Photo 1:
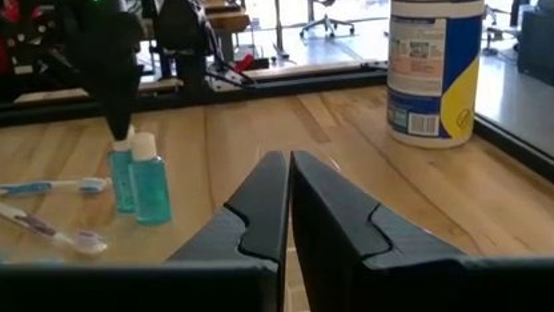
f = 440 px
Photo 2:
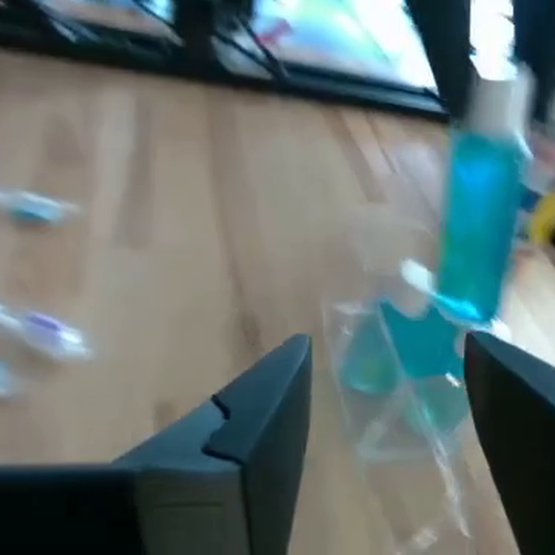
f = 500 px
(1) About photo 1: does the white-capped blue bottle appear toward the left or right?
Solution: left
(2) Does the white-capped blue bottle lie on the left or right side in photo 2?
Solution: right
